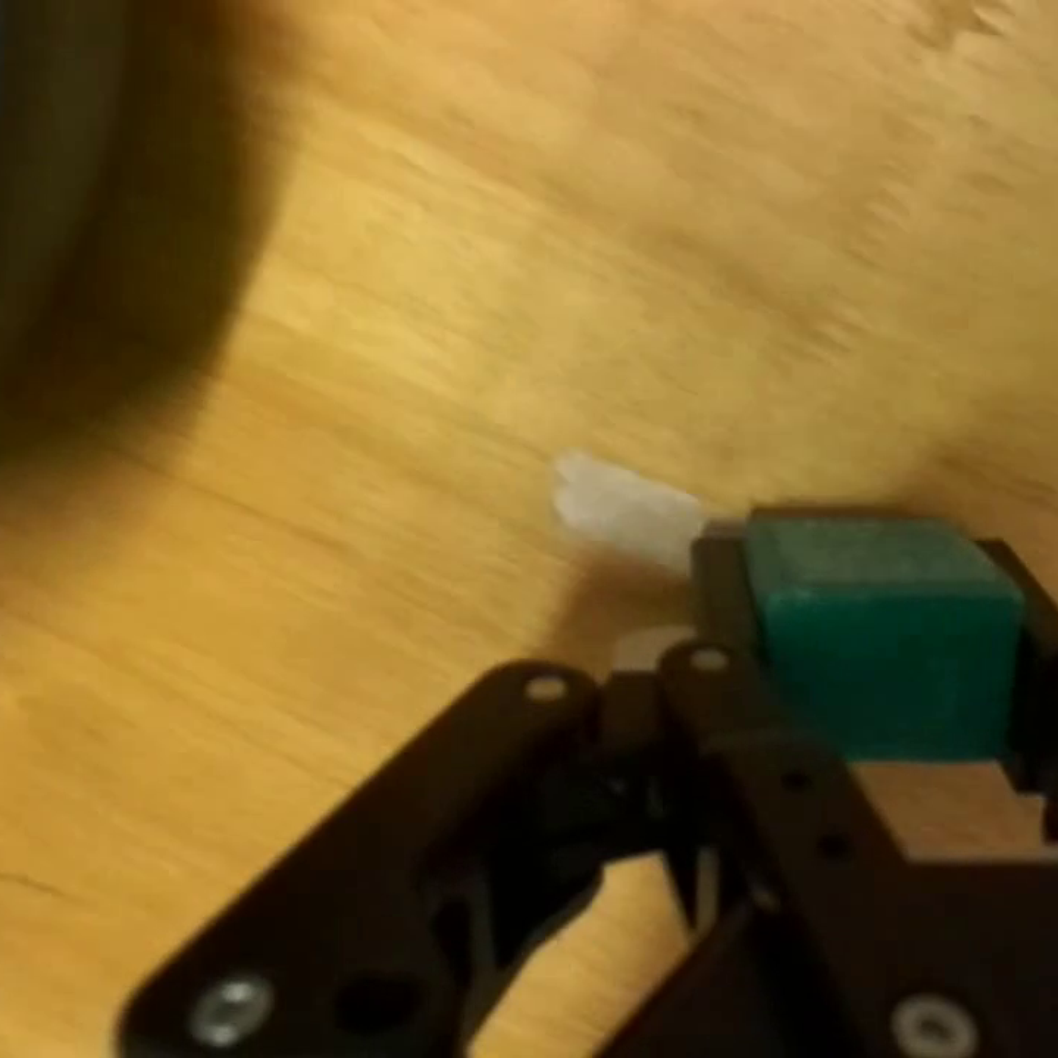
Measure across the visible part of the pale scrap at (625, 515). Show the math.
Physical size ~ 1.4 cm
Edge pixels: (613, 553), (639, 473)
Size in pixels = sqrt((639 - 613)**2 + (553 - 473)**2) = 84 px
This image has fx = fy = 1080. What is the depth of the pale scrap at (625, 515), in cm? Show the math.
Distance = focal length * physical size / size in pixels = 1080 * 1.4 / 84 = 18.0 cm
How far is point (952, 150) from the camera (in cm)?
16.0
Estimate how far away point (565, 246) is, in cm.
17.1
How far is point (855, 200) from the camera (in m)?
0.16
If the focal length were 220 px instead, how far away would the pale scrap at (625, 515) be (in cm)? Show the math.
Distance = focal length * physical size / size in pixels = 220 * 1.4 / 84 = 3.7 cm
